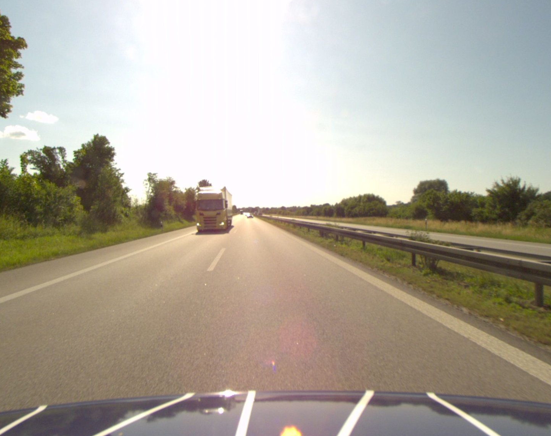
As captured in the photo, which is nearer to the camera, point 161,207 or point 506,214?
point 506,214

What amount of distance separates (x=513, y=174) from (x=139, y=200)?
147 feet

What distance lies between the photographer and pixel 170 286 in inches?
315

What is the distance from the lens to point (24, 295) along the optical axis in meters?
7.18

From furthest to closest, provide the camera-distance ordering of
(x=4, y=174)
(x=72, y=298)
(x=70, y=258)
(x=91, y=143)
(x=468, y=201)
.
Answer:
1. (x=468, y=201)
2. (x=91, y=143)
3. (x=4, y=174)
4. (x=70, y=258)
5. (x=72, y=298)

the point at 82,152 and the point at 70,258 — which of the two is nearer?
the point at 70,258

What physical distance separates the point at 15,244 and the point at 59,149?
1597 cm

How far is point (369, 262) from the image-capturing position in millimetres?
10769

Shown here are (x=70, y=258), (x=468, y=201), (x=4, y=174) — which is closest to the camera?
(x=70, y=258)

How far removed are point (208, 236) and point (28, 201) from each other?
1099 centimetres

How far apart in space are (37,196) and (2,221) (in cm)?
409

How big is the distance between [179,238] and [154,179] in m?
21.6

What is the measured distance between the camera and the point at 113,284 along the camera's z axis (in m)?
8.27

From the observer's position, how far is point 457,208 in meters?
43.3

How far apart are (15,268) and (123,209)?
26035 mm

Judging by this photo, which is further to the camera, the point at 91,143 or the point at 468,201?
the point at 468,201

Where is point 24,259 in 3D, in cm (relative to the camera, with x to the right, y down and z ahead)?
(-989, 160, 1295)

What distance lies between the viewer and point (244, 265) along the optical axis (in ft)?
36.0

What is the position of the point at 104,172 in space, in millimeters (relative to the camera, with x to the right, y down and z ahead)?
(-14761, -3862, 28731)

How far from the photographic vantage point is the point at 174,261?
12.2 metres

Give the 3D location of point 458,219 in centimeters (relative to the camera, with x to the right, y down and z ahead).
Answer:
(2235, 18, 4508)

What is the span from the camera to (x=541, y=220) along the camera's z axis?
3245 cm

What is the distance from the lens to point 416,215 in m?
54.3
